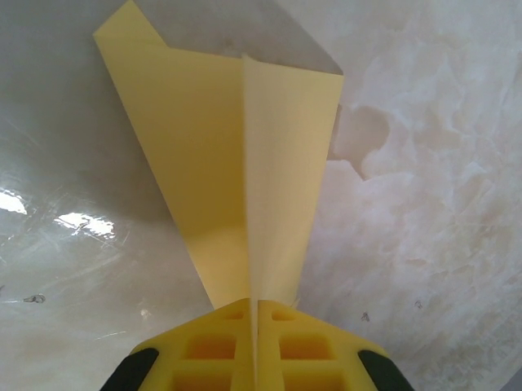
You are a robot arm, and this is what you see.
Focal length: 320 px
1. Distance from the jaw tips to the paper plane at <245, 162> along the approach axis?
3.6 centimetres
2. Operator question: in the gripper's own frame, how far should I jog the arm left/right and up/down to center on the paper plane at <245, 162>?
left by 0.4 centimetres, then up by 3.4 centimetres
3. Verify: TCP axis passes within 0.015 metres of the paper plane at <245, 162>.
no
